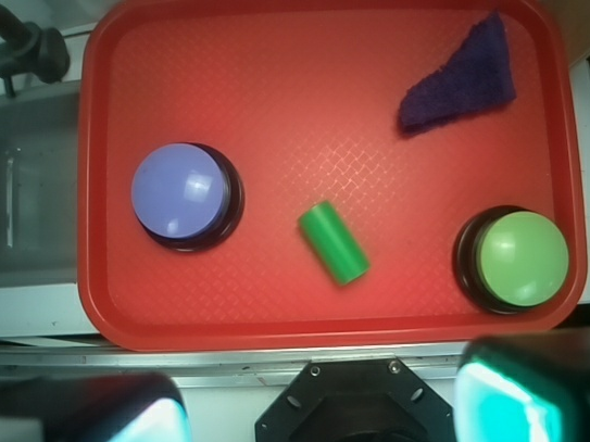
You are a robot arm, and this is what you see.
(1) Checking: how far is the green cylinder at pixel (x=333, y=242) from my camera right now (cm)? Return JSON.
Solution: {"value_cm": 27.3}
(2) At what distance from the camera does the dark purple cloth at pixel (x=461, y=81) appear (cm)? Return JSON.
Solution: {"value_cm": 28.0}
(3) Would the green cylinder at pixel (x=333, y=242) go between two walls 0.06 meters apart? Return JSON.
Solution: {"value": true}
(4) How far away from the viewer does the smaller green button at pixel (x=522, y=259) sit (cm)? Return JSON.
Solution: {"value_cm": 25.6}
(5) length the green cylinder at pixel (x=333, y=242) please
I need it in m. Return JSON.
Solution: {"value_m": 0.065}
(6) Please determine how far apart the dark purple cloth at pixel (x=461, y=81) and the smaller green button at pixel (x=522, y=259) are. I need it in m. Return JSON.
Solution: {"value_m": 0.149}
